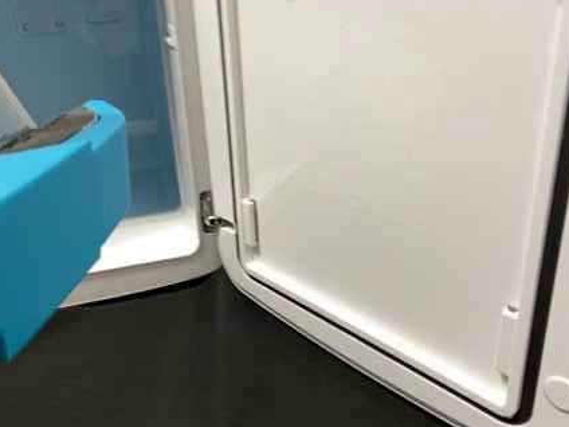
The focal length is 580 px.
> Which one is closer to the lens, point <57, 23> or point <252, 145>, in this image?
Looks like point <252, 145>.
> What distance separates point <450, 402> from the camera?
31.0 cm or so.
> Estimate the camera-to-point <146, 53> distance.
56.7 cm from the camera.
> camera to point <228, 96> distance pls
The camera is 37.2 cm from point <228, 96>.
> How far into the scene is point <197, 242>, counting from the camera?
44.8 cm or so.
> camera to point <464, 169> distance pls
Maybe 26.6 cm.
